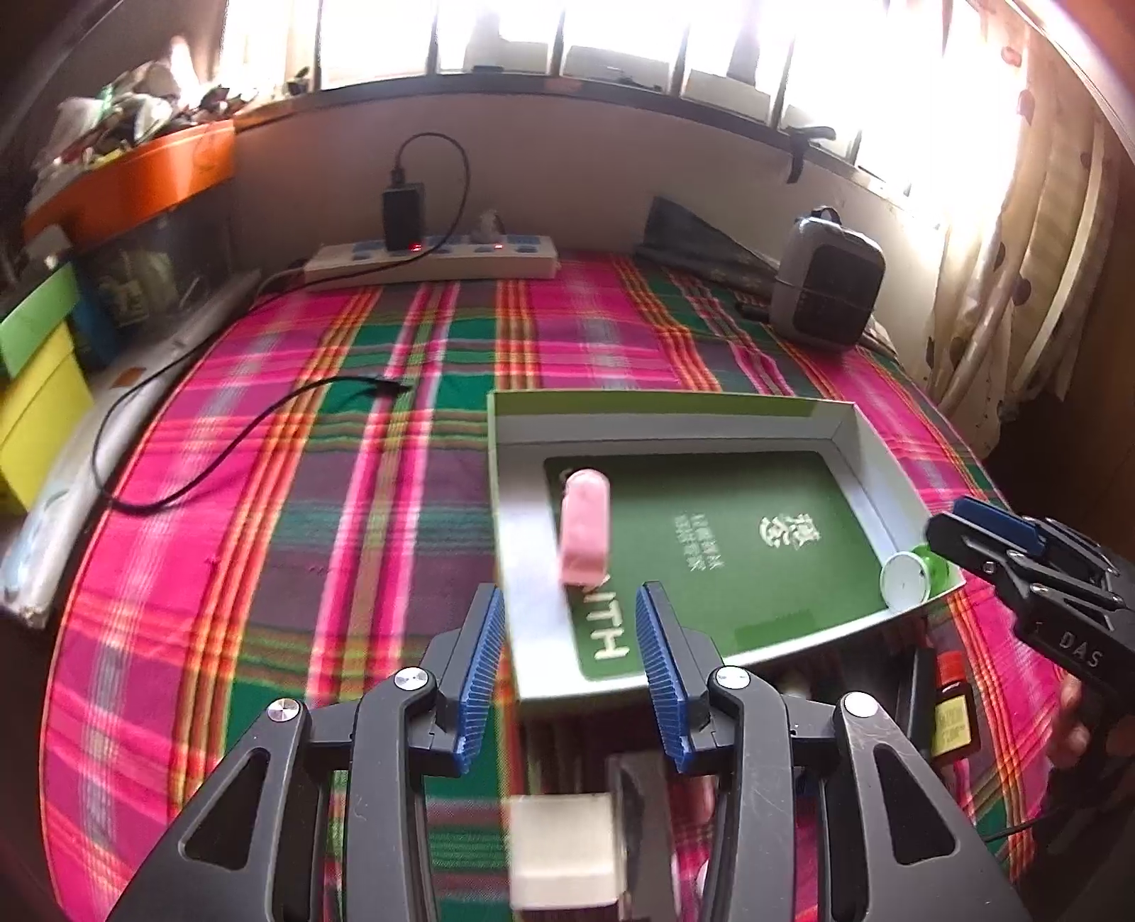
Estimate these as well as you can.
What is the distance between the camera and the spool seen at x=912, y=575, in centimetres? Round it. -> Somewhere near 17 centimetres.
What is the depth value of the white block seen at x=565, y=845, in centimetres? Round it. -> 10 centimetres from the camera.
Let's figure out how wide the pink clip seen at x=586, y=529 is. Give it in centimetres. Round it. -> Maybe 2 centimetres.
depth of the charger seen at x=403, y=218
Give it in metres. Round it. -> Its depth is about 0.34 metres.
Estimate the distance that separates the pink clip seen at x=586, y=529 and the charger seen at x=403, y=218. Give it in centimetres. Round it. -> approx 36 centimetres
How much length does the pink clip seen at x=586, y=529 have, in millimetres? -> My estimate is 51 millimetres.
